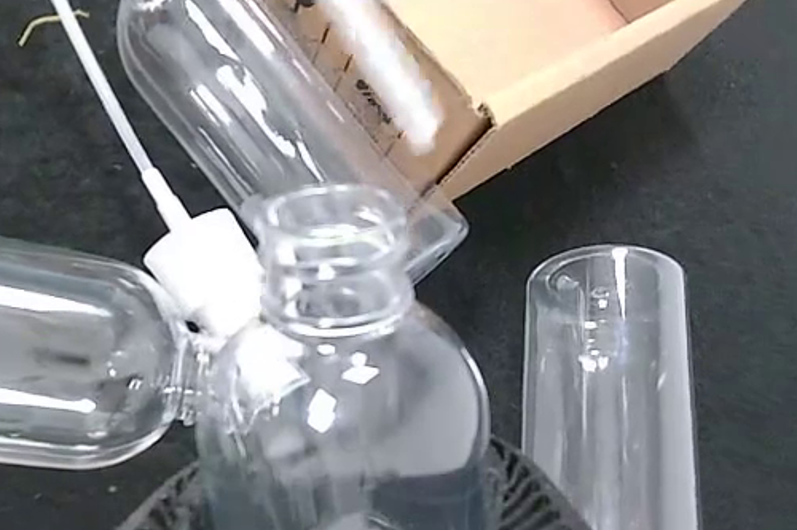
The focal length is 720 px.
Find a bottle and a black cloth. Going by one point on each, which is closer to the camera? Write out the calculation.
Bottle: pixel (223, 74), depth ~ 15.6 cm
Black cloth: pixel (743, 164), depth ~ 26.3 cm
Compare the depths: 15.6 < 26.3
Answer: bottle
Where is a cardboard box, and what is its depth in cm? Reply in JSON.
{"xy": [525, 56], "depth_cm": 23.2}
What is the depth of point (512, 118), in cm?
15.7
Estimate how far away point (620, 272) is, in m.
0.18
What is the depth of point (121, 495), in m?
0.15
